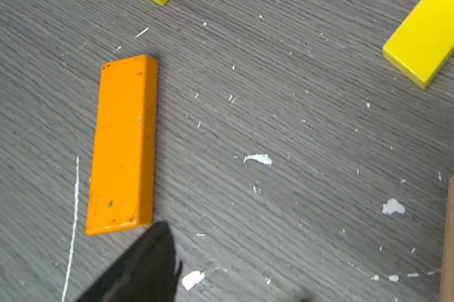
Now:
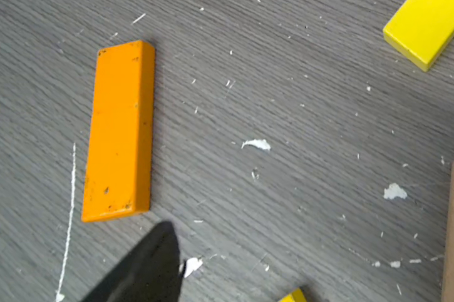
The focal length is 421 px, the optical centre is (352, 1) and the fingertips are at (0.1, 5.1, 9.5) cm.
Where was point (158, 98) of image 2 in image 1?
[162, 112]
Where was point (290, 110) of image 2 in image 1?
[291, 126]
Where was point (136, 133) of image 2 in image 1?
[140, 147]
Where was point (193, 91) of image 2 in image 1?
[195, 105]
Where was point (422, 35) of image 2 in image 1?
[420, 53]
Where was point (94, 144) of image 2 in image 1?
[98, 157]
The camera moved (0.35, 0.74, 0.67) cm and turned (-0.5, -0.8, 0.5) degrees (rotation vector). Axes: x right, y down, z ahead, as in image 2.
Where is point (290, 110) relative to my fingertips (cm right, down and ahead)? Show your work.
Match in image 1: (291, 126)
Lens distortion: small, but non-square pixels can throw off triangulation
Depth ≈ 22.9 cm
Right of the camera ≈ -3.4 cm
Down from the camera ≈ 5.6 cm
Offset = (right, down, depth) - fingertips = (-3.4, 5.6, 22.9) - (0.1, 5.1, 9.5) = (-3.5, 0.5, 13.4) cm
Is that point where the fingertips would close? no
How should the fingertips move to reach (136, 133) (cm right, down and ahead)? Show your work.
Match in image 1: (140, 147)
Lens distortion: small
Corrected for the turn = (140, 147) rotated by (0.5, 0.8, -0.5) degrees = (149, 144)
Shift in x = 149 - 136 = 13 px
Pixels from centre = 149 - 352 = -203 px
Depth = (focal length × move right - pixels from centre × move ahead) / shift = (421 × 0.35 - (-203) × 0.67) / 13 = (147.35 - (-136.01)) / 13 = 283.36 / 13 = 21.8 cm
Right of the camera ≈ -11.1 cm
Down from the camera ≈ 6.4 cm
Offset = (right, down, depth) - fingertips = (-11.1, 6.4, 21.8) - (0.1, 5.1, 9.5) = (-11.2, 1.3, 12.3) cm
Is that point where the fingertips would close? no
